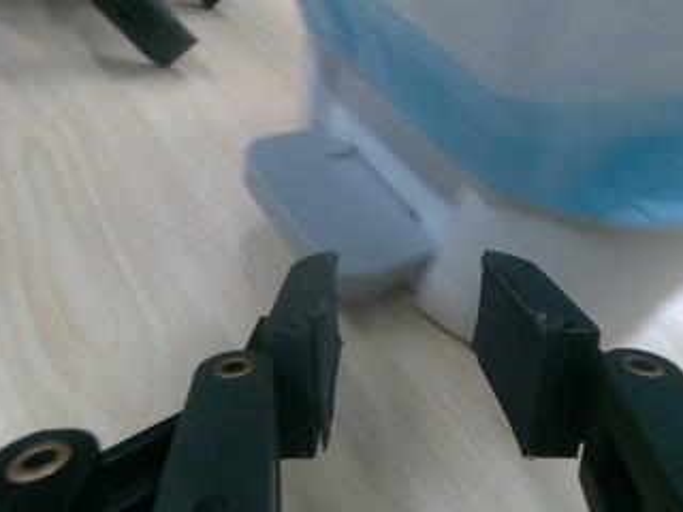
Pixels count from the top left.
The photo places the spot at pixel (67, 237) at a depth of 0.161 m.
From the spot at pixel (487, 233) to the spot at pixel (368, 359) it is 0.058 m.
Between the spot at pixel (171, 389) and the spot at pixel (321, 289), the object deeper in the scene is the spot at pixel (171, 389).
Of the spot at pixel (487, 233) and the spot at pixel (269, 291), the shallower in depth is the spot at pixel (487, 233).
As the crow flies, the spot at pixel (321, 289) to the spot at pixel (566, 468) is 0.105 m.
